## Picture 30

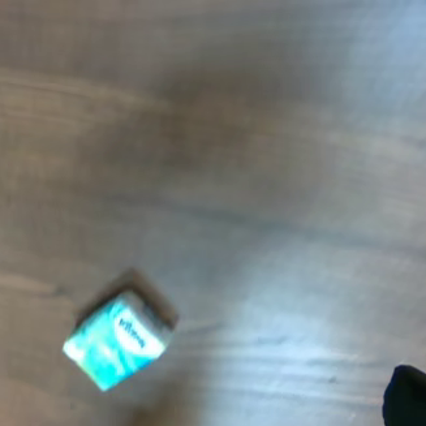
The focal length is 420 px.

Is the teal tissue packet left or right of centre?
left
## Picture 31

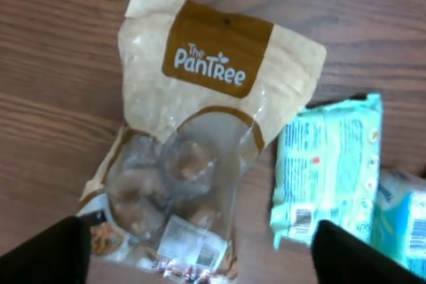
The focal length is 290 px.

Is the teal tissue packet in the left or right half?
right
